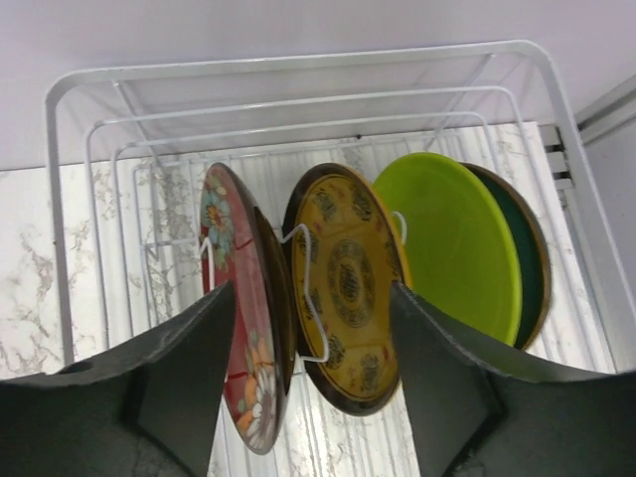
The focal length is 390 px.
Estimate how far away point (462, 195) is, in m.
0.209
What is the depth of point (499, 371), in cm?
6.8
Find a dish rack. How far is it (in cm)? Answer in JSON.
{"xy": [144, 129], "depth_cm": 26.5}
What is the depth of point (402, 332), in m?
0.128
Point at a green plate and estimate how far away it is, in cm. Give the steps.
Location: (524, 226)
Edge pixels: (496, 174), (540, 329)
Apparent span = √((540 - 496)² + (329 - 174)²) = 161 px
Real span ≈ 8.9 cm
Distance from the camera = focal length · real span / apparent span = 390 · 8.9 / 161 = 21.6 cm
